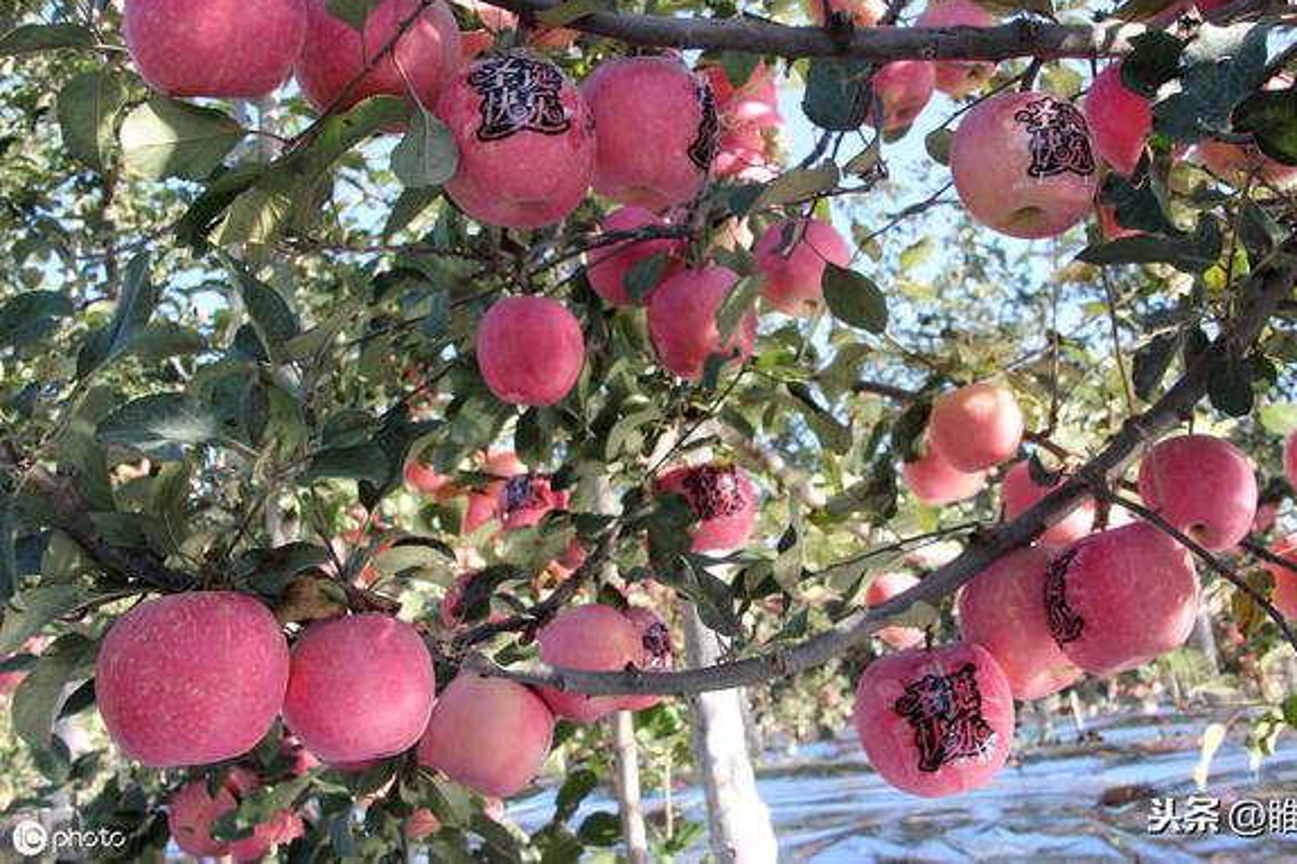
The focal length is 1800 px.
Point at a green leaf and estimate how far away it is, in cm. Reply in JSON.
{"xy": [161, 422], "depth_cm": 82.1}
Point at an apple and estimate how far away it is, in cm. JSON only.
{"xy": [190, 677], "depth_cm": 81.4}
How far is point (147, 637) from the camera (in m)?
0.824
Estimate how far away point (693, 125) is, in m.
0.939
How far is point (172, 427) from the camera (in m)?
0.821
